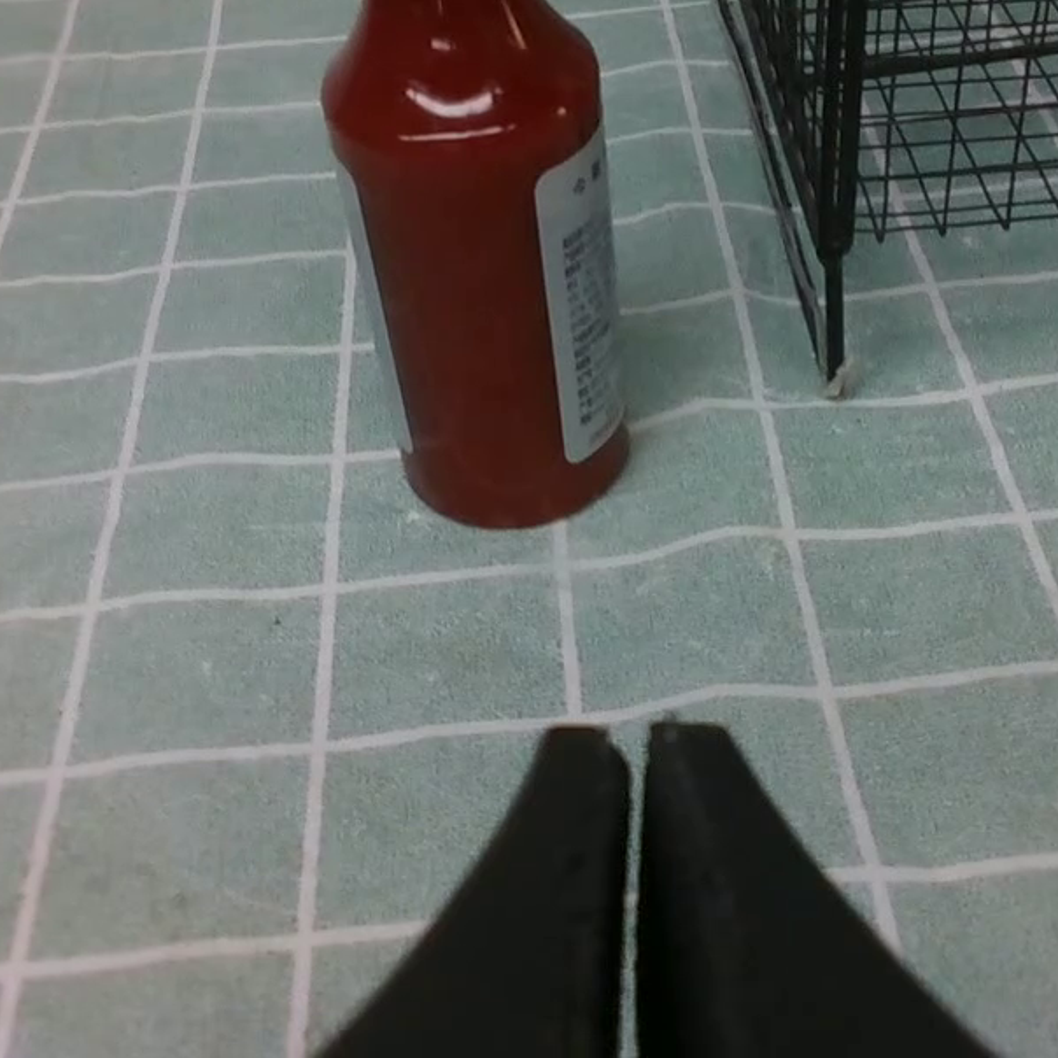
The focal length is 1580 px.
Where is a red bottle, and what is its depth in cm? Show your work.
Position in the image: (479, 218)
Endpoints: (340, 170), (605, 150)
Apparent span = √((605 − 340)² + (170 − 150)²) = 266 px
True span ≈ 4.6 cm
Distance = focal length × true span / apparent span = 1580 × 4.6 / 266 = 27.3 cm
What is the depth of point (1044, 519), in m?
0.325
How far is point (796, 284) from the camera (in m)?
0.389
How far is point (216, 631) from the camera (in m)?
0.312
